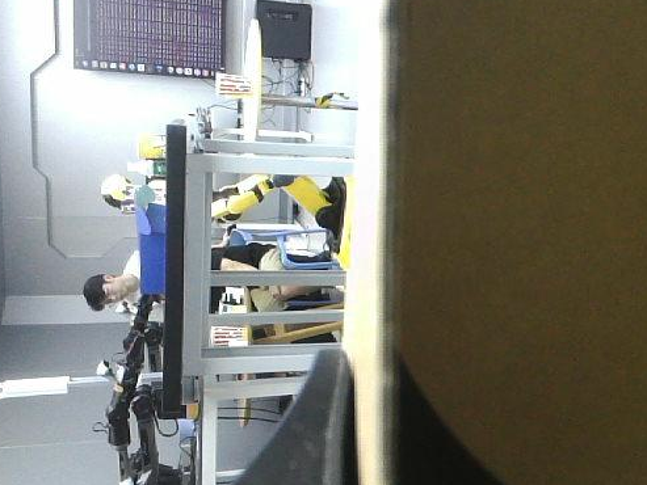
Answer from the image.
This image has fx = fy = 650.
The segment joining the surface at (192, 239) and the surface at (234, 58) has a length of three hundred fifty-six centimetres.
The segment joining the surface at (125, 407) and the surface at (55, 303) has a length of three hundred forty-six centimetres.
The segment joining the surface at (19, 264) and the surface at (70, 54) has a length of one hundred fifty-seven centimetres.
In the comparison between the surface at (125, 407) and the surface at (234, 58), the closer to the camera is the surface at (125, 407).
Comparing the surface at (55, 303) with the surface at (230, 304), the nearer to the camera is the surface at (230, 304).
The estimated depth of the surface at (70, 54) from the camera is four hundred sixty-one centimetres.
The surface at (192, 239) has a depth from the camera of one hundred fifty-seven centimetres.
